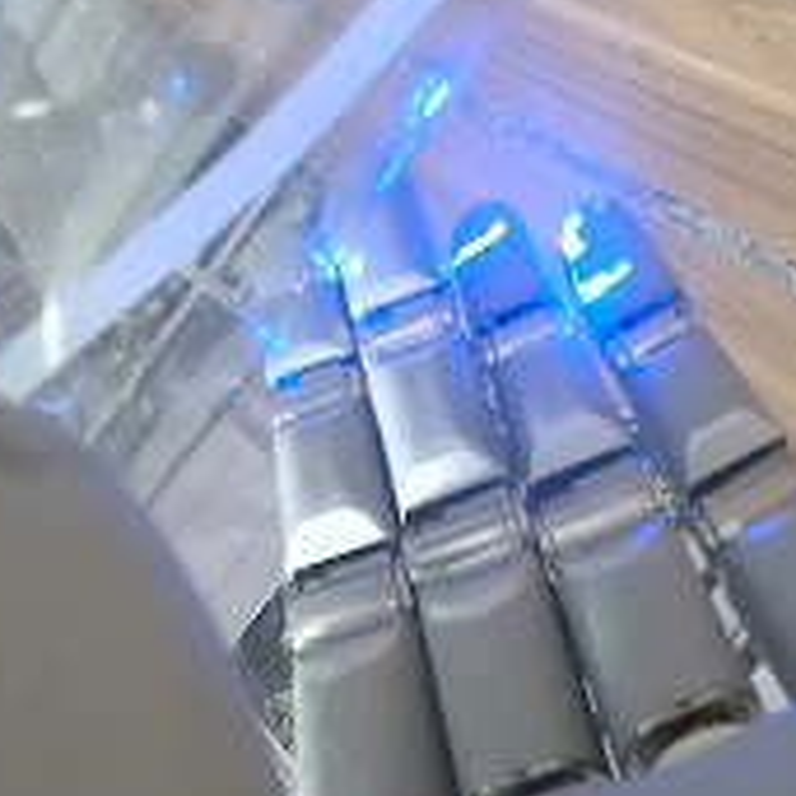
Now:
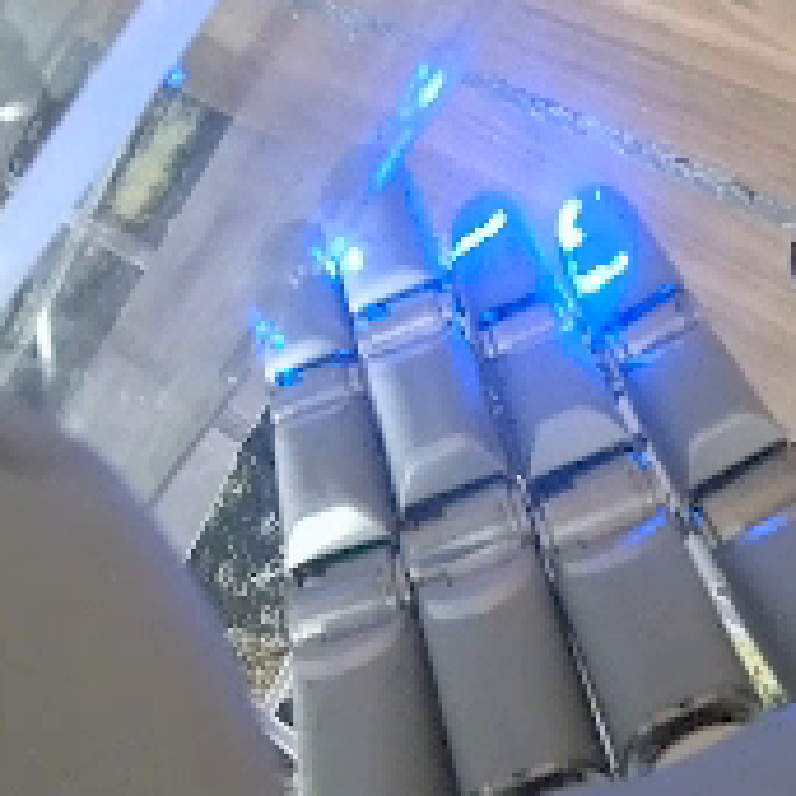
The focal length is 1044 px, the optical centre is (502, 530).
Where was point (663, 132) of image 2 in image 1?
[779, 234]
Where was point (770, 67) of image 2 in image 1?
out of view
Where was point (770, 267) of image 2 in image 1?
out of view
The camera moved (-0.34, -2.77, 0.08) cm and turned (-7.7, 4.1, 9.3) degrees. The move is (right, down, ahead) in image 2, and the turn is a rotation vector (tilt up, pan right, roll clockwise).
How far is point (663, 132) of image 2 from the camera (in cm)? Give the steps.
In image 1: (779, 234)
Lens distortion: small, but non-square pixels can throw off triangulation
Depth ≈ 30.4 cm
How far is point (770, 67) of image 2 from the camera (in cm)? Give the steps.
In image 1: out of view, so can't triangulate
Depth ≈ 23.5 cm
